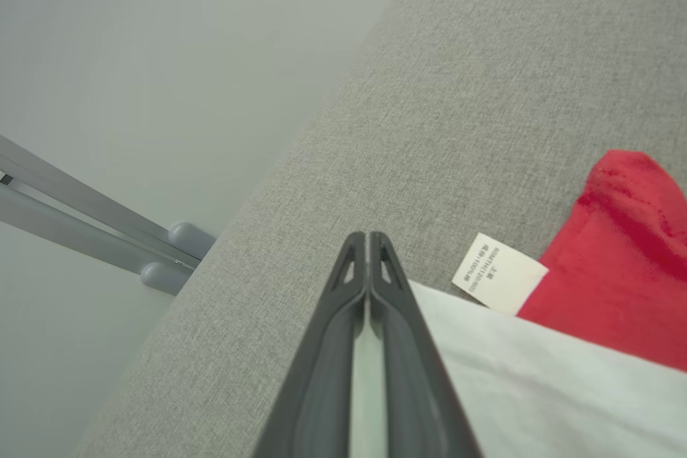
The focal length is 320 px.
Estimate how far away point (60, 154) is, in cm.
36.6
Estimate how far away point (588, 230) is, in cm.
12.3
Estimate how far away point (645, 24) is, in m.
0.179
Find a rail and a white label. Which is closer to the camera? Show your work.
Rail: at (68, 221), depth ≈ 38.9 cm
White label: at (498, 272), depth ≈ 13.8 cm
Comparison: 13.8 < 38.9
Closer to the camera: white label
